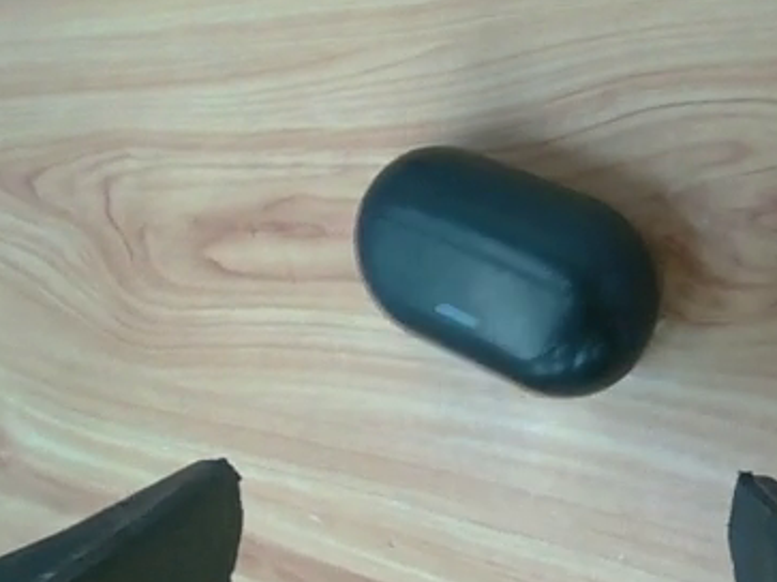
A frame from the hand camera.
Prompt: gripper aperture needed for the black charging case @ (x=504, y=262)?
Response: 3.7 cm

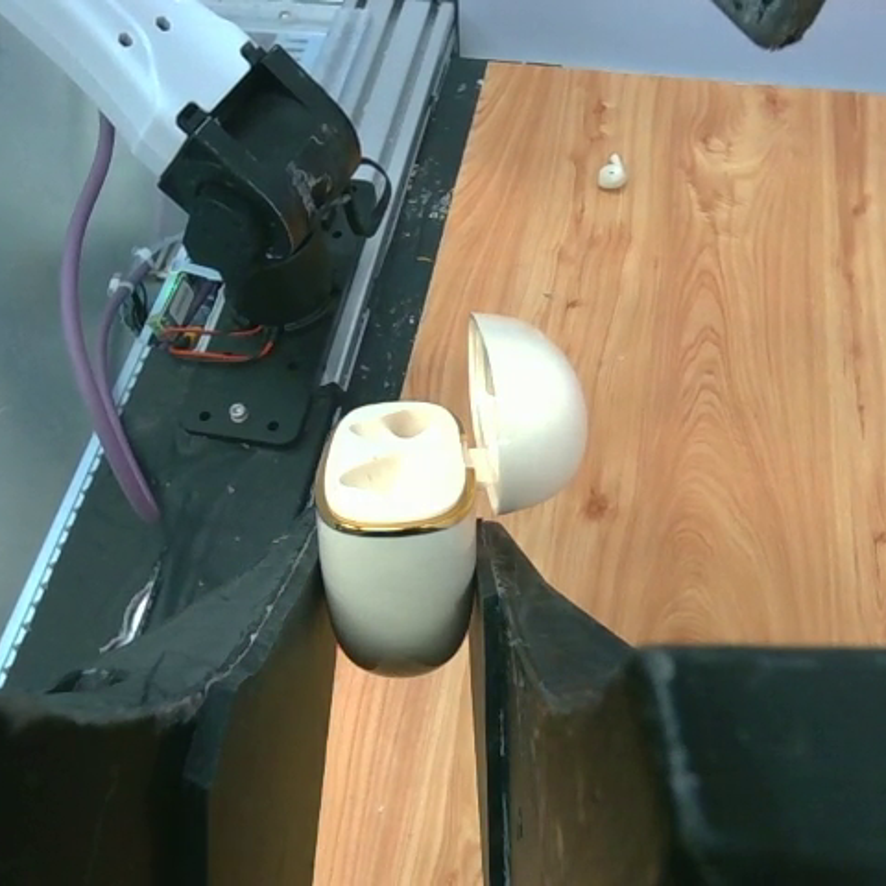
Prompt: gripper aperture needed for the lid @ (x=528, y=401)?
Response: 1.5 cm

